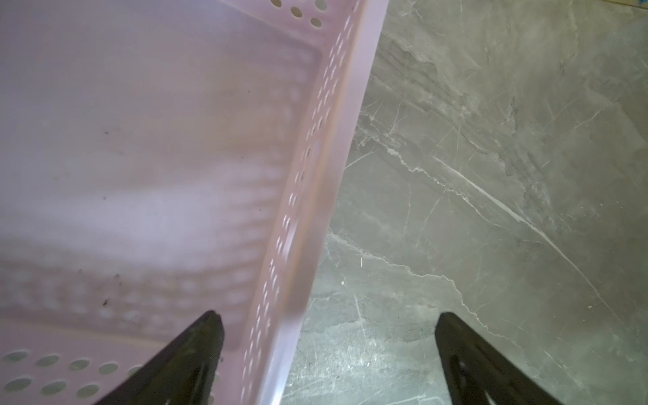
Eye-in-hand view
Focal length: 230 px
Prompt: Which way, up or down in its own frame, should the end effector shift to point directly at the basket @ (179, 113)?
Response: up

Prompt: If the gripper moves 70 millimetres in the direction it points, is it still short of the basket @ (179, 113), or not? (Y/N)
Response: Y

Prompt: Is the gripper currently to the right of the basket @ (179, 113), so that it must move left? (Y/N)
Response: Y

